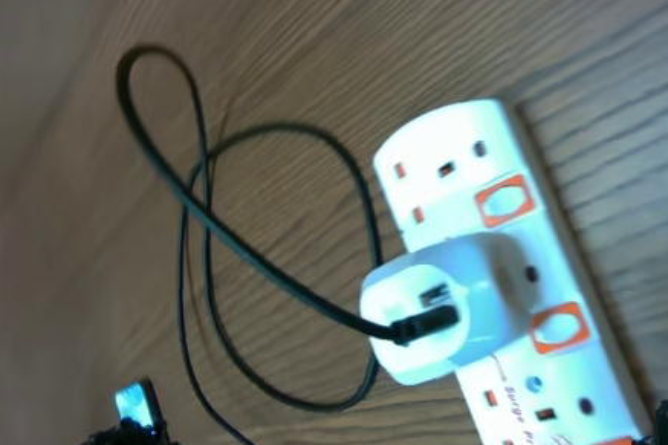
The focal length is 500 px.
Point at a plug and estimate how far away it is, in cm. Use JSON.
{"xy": [460, 276], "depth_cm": 17.7}
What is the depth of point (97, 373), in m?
0.556
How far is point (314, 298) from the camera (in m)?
0.161
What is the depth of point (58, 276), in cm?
58.4
